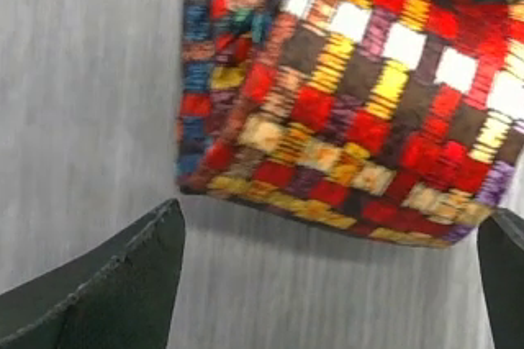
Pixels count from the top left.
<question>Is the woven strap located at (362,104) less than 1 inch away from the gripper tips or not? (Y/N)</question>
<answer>N</answer>
